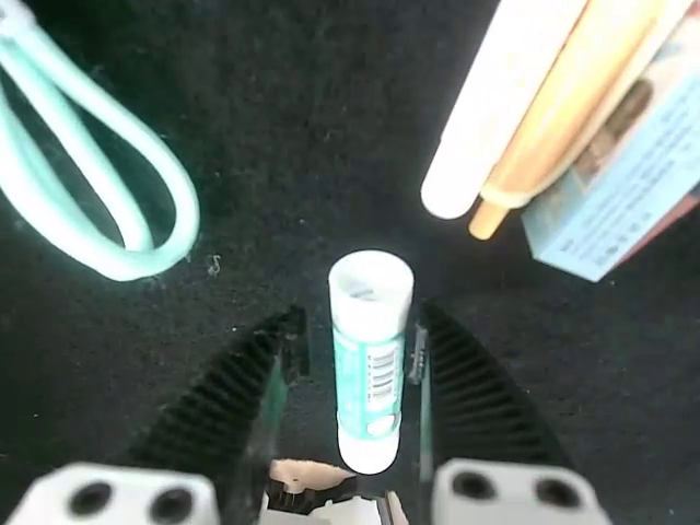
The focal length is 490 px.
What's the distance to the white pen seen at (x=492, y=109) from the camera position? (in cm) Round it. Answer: roughly 10 centimeters
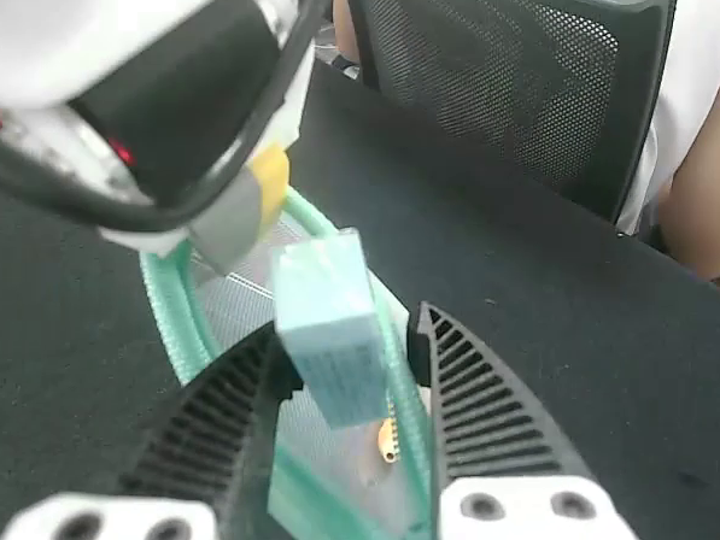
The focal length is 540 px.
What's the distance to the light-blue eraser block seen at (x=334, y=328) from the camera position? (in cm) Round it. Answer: roughly 11 centimeters
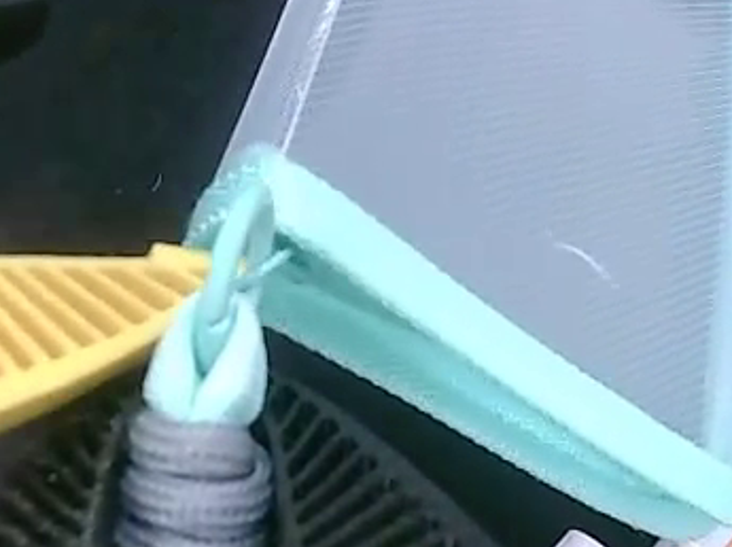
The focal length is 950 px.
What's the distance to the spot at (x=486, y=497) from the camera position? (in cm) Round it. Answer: roughly 23 centimeters
